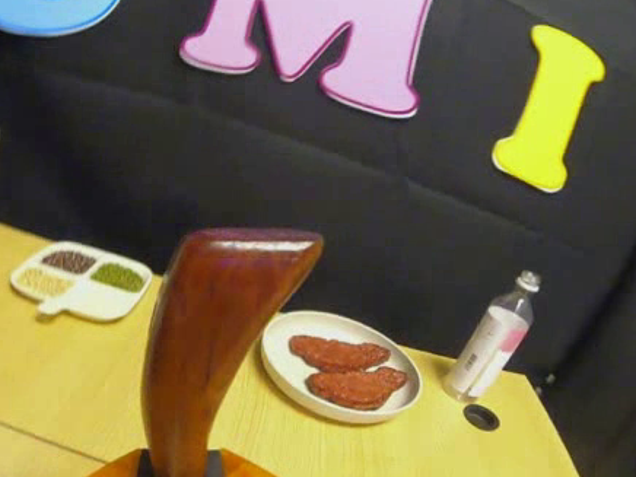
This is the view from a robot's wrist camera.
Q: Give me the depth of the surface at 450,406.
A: Roughly 0.511 m from the viewpoint.
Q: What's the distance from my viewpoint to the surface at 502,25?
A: I'd say 0.634 m.
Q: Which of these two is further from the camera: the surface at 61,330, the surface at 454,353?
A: Probably the surface at 454,353.
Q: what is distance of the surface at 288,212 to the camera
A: Roughly 0.698 m.
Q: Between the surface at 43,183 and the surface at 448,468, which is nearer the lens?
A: Closer: the surface at 448,468
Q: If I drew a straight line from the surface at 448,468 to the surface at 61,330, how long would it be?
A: Best guess: 0.433 m.
